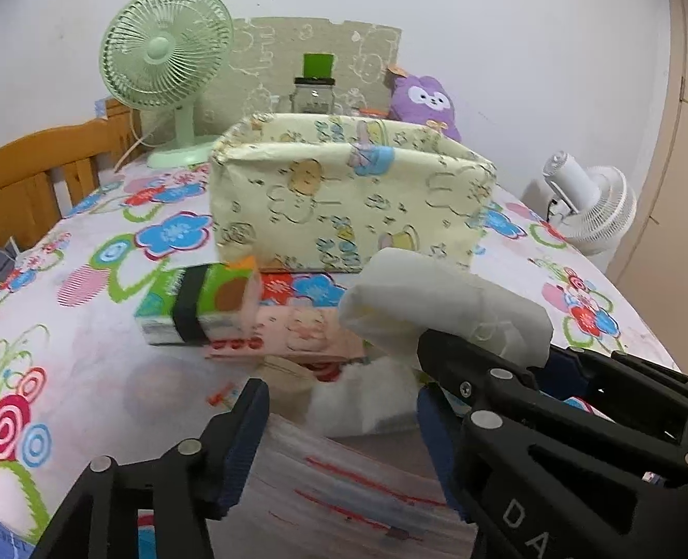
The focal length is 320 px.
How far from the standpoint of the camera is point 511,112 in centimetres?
66.7

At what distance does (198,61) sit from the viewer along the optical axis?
35.4 cm

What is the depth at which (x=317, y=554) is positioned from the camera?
9.2cm

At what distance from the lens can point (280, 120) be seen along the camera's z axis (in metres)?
0.296

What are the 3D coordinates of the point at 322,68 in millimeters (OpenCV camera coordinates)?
(-36, -368, 466)

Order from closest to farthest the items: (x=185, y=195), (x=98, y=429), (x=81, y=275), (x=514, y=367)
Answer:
(x=514, y=367) → (x=98, y=429) → (x=81, y=275) → (x=185, y=195)

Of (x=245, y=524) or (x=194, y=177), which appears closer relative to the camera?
(x=245, y=524)

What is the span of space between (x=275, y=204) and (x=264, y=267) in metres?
0.052

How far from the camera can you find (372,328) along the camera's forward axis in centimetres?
12.4

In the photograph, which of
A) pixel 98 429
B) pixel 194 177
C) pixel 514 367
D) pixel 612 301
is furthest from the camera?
pixel 194 177

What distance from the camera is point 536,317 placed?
100mm

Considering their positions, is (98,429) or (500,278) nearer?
(98,429)

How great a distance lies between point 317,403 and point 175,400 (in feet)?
0.252

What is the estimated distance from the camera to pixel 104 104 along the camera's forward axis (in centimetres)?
48.0

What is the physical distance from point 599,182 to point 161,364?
95.8 centimetres

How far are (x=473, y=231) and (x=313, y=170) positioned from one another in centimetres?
12.9

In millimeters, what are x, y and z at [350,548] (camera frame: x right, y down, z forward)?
(3, 108, 95)

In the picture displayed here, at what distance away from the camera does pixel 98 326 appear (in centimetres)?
17.5

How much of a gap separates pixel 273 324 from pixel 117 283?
0.150 m

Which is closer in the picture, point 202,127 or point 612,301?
point 612,301

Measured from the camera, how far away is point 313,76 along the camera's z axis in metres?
0.472

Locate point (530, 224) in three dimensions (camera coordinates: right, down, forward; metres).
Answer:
(0.261, -0.082, 0.390)

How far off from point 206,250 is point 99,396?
6.17 inches
